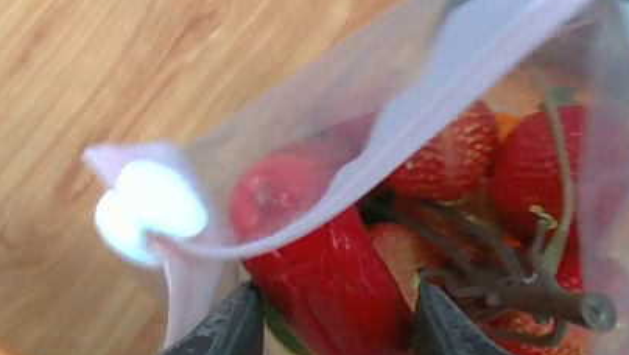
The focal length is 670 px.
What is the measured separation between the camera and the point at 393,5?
435 mm

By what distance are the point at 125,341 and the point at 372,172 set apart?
12.36 inches

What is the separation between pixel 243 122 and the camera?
16.25 inches

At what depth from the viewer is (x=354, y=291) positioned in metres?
0.139

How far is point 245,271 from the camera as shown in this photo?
14.9 centimetres

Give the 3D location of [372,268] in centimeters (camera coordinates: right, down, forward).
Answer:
(1.2, 1.9, 14.1)

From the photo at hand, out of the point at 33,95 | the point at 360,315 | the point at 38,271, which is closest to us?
the point at 360,315

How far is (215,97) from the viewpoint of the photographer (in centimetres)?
42.4

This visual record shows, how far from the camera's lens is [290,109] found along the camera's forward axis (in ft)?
1.322

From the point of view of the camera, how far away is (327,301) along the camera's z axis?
13.8 cm

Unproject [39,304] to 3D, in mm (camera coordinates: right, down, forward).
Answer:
(-158, 74, 391)

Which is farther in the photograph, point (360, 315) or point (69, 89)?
point (69, 89)

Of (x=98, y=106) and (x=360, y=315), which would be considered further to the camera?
(x=98, y=106)

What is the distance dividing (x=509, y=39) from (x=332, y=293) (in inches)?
2.72

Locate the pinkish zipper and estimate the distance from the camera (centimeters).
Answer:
(522, 31), 8.6 centimeters

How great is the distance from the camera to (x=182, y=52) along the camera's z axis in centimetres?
43.3

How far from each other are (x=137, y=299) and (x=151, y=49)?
15.8cm

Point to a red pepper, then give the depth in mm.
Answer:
[327,282], 137 mm

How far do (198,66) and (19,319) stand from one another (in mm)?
185
